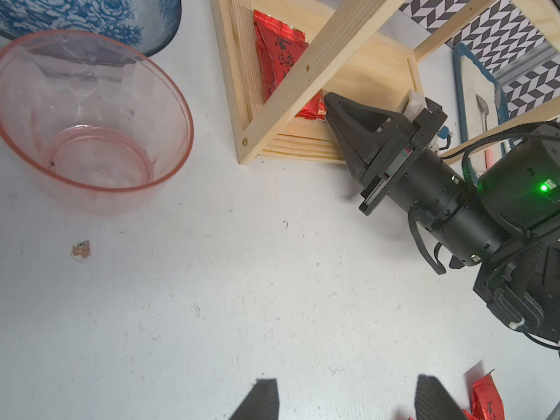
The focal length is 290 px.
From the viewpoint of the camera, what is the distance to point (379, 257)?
331mm

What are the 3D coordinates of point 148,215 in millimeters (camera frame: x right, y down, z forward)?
(-90, 4, 230)

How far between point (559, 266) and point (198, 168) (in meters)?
0.308

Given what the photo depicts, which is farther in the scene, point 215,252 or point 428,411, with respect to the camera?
point 215,252

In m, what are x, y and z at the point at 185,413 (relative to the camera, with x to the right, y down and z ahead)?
(-0.061, 0.129, 0.208)

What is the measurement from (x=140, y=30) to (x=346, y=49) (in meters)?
0.164

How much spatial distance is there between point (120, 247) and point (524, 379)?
61.4 centimetres

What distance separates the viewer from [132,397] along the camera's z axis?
19.9 centimetres

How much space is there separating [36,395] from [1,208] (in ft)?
0.322

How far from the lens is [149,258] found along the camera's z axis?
223mm

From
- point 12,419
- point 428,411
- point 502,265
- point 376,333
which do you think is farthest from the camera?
point 376,333

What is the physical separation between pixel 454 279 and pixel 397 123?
27.4cm

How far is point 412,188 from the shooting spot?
0.245 meters

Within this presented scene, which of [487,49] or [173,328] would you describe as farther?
[487,49]

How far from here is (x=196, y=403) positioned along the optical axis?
21.3cm

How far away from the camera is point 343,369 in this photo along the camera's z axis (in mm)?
272

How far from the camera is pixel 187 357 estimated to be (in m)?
0.218

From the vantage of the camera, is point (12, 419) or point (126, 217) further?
point (126, 217)

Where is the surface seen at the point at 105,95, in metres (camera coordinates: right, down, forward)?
(-0.099, -0.062, 0.195)

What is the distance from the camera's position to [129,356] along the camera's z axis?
0.669ft

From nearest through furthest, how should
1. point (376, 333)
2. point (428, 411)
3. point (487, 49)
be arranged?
point (428, 411), point (376, 333), point (487, 49)

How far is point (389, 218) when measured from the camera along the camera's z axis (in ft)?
1.165

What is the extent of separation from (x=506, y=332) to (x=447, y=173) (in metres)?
0.383
